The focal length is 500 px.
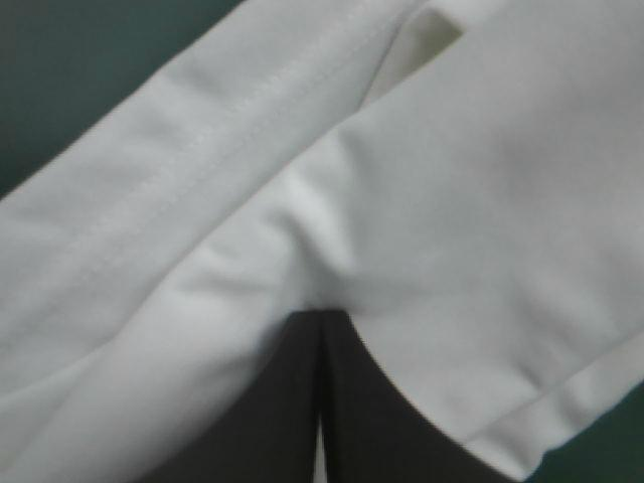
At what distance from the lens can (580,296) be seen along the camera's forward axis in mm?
136

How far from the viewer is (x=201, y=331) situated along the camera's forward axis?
101 mm

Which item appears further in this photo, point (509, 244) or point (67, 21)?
point (509, 244)

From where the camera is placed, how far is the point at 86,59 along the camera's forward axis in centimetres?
9.0

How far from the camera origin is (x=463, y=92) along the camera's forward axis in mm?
124

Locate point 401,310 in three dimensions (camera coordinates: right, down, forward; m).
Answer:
(0.021, 0.023, 0.124)

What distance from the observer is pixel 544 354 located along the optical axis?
0.136 m

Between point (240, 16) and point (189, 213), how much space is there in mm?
42

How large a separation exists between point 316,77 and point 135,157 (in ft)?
0.141

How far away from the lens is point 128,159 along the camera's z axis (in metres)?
0.095

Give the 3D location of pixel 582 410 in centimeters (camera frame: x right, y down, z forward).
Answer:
(7.8, 5.7, 14.8)

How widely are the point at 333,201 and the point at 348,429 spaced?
0.054 metres

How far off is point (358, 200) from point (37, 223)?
0.214ft

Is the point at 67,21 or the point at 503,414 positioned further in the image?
the point at 503,414

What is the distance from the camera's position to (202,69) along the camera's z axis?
0.328ft

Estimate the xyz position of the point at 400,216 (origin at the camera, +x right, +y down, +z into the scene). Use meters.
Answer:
(0.020, 0.000, 0.120)

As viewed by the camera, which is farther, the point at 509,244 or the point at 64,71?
the point at 509,244

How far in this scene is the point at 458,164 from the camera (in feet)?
0.408

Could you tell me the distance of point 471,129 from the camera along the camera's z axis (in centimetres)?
12.5

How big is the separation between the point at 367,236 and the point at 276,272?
0.077ft
